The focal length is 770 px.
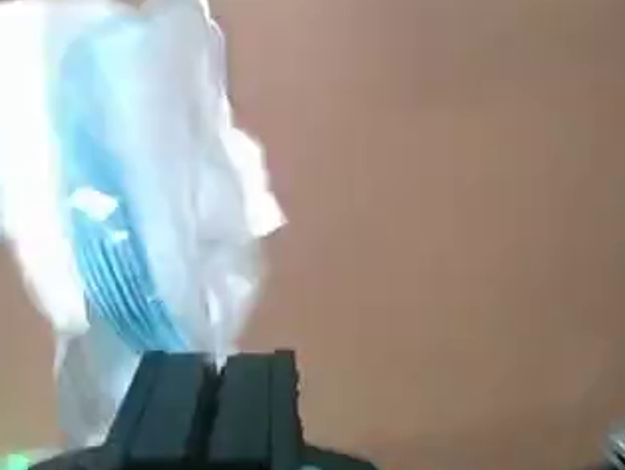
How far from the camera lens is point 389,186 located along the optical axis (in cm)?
71.0

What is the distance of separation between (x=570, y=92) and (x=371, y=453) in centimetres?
43.8

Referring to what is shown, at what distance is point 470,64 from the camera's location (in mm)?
689

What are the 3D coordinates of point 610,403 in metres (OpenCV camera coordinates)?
(0.387, 0.217, 1.056)

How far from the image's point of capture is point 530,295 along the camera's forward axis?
0.879m

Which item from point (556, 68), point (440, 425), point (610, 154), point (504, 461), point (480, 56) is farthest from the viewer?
point (504, 461)

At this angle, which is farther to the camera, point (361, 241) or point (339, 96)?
point (361, 241)

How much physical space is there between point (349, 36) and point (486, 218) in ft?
0.870

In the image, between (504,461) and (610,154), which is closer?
(610,154)

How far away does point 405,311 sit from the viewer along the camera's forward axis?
798 millimetres

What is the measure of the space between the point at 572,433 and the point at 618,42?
1.733 feet

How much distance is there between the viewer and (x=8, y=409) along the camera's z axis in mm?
636

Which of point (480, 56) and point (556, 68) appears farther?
point (556, 68)

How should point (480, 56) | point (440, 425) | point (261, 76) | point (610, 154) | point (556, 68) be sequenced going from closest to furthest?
point (261, 76) < point (480, 56) < point (556, 68) < point (610, 154) < point (440, 425)

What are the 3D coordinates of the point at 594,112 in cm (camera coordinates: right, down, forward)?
(28.6, -12.6, 79.1)

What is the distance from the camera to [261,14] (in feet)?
1.884

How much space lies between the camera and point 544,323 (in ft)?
2.997

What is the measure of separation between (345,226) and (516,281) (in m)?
0.246

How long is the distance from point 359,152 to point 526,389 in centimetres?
43.3

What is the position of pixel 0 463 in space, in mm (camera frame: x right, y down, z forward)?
(-264, 192, 657)

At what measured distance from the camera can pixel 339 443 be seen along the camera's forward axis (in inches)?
33.26

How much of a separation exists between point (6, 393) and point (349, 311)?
319mm

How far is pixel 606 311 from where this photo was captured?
3.145ft
